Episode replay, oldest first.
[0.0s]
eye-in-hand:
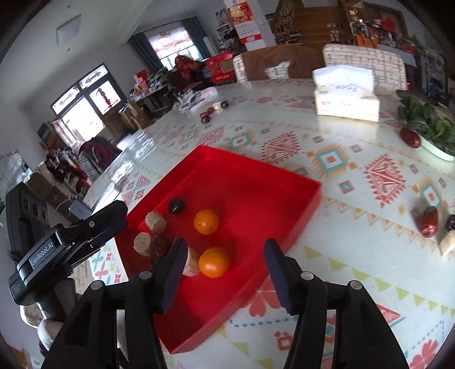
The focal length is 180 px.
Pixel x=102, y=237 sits 176 millimetres from the camera.
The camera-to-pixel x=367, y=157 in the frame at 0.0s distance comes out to 200 millimetres.
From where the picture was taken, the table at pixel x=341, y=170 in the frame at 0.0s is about 207 millimetres away.
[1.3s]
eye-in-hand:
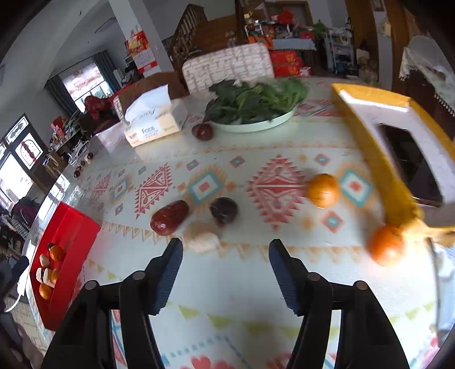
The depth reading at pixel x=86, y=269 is 193 millimetres.
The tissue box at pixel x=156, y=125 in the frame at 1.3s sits 334 millimetres from the camera.
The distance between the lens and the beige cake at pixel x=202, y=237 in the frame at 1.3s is 163 millimetres.
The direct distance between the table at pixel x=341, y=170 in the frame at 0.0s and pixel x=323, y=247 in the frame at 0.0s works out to 120 millimetres.
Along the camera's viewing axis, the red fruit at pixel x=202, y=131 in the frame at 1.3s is 276 millimetres out.
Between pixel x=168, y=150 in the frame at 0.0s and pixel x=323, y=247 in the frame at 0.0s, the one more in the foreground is pixel x=323, y=247 in the frame at 0.0s.
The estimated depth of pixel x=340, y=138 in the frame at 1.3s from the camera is 211 millimetres.
